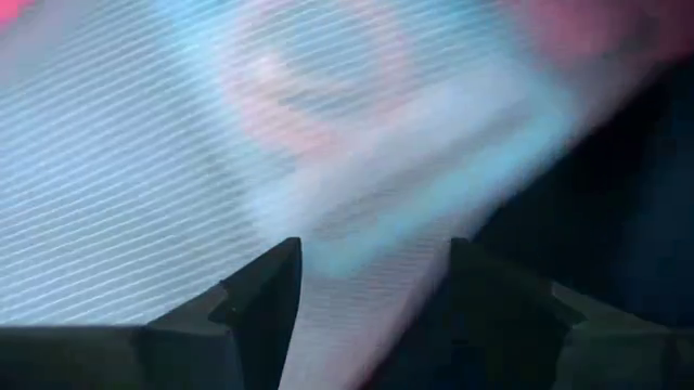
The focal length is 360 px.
Does the TCP fall short of the pouch at (218,130) after 70 millimeters along its heading? Reply YES or NO.
NO

Am I to the right of the pouch at (218,130), meaning I should slide left? Reply YES or NO.
YES

vertical offset, wrist-cam image, gripper line to the pouch at (218,130)
Use mm.
up by 29

